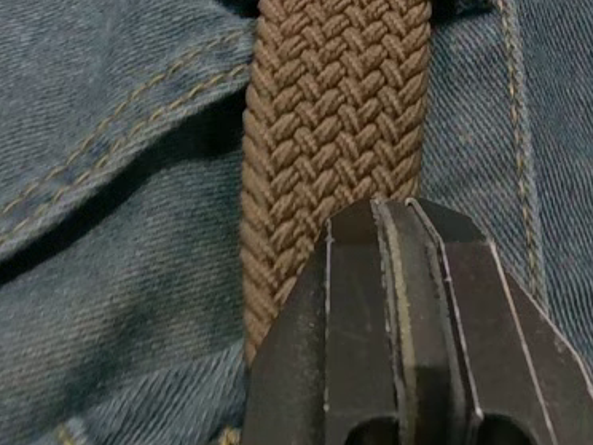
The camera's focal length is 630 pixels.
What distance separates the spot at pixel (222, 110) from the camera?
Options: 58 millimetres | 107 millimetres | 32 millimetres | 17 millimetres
107 millimetres
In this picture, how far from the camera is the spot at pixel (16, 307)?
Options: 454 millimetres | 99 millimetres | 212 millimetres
99 millimetres
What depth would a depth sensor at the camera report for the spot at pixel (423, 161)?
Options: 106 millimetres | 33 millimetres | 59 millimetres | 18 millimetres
106 millimetres
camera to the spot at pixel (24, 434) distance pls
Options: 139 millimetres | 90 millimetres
90 millimetres
